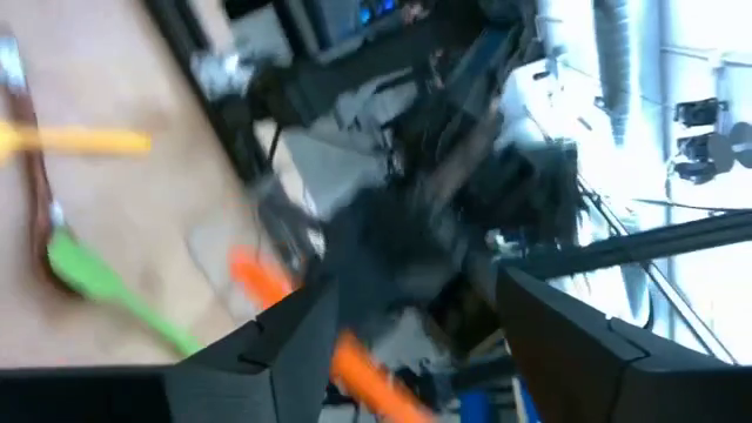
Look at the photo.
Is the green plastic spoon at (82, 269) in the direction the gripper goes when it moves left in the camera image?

yes

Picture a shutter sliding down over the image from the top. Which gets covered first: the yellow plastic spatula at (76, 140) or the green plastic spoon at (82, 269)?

the yellow plastic spatula

